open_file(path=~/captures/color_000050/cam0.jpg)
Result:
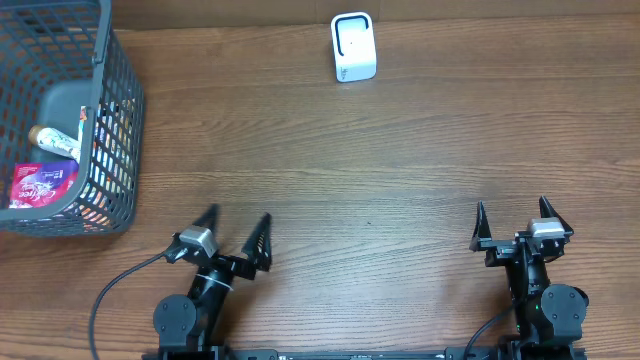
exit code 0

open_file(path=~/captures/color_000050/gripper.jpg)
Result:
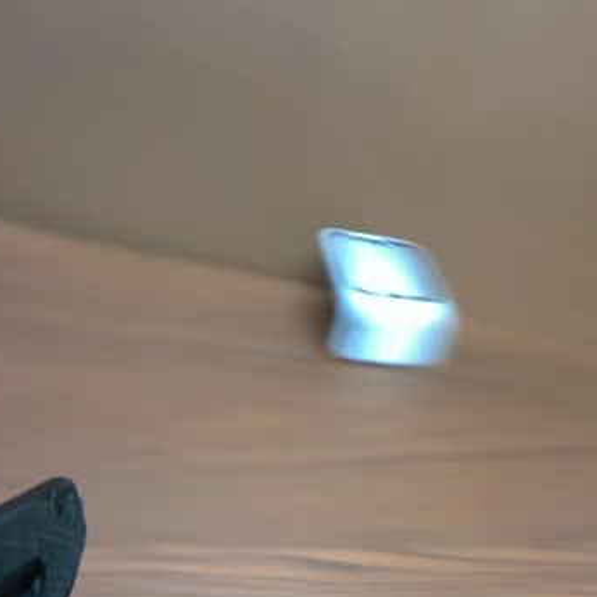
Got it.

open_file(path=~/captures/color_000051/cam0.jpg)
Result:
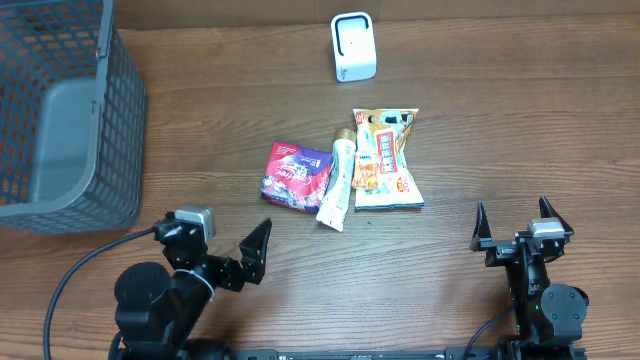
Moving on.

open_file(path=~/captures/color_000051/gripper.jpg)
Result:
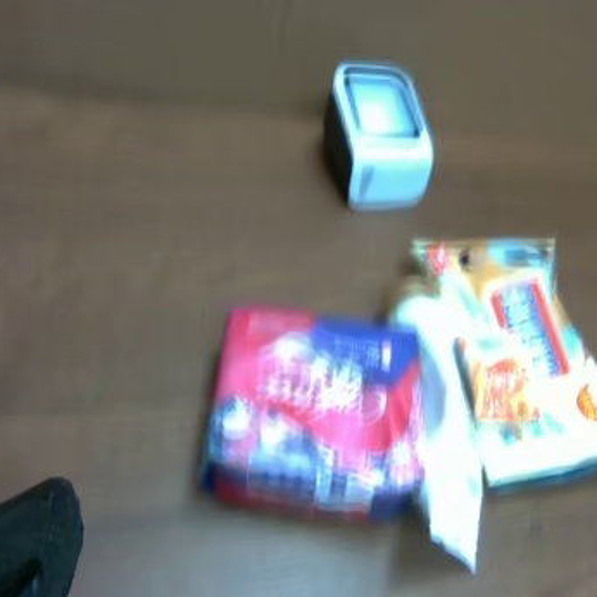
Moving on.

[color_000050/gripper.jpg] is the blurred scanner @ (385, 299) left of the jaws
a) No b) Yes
a) No
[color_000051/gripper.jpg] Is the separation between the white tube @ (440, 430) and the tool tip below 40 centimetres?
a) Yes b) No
a) Yes
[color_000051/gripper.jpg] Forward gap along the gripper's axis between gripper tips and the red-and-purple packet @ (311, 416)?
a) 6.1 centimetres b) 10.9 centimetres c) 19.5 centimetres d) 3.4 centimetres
c) 19.5 centimetres
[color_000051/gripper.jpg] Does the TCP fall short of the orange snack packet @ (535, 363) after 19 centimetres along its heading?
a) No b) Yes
b) Yes
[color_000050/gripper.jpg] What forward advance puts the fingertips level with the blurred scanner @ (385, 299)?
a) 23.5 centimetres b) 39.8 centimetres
b) 39.8 centimetres
